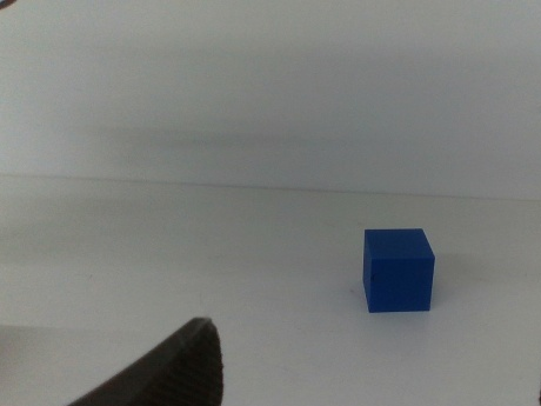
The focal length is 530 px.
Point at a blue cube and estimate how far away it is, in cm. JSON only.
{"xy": [398, 254], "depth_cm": 41.3}
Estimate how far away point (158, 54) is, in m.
0.614
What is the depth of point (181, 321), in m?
0.412
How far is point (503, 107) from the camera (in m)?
0.612
